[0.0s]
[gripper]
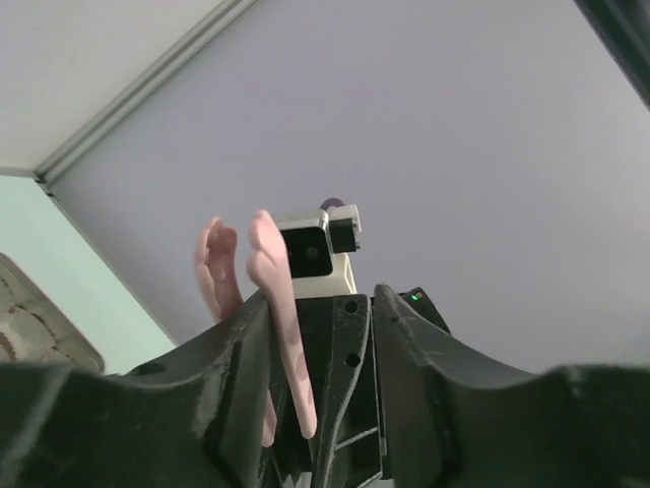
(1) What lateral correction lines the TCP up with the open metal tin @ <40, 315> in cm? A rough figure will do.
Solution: 32 cm left
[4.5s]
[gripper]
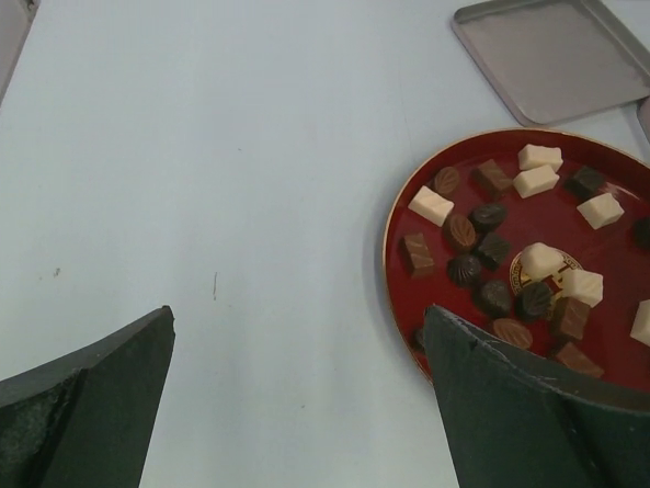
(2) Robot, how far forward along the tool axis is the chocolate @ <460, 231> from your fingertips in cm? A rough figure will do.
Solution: 18 cm
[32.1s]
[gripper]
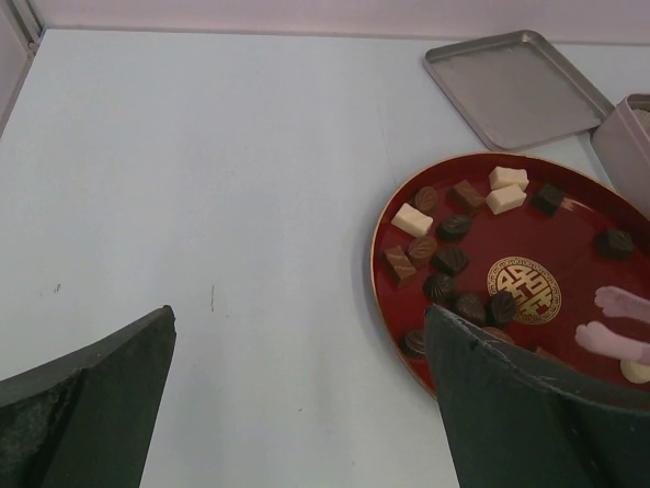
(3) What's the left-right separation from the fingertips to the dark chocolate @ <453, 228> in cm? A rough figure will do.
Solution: 15 cm right
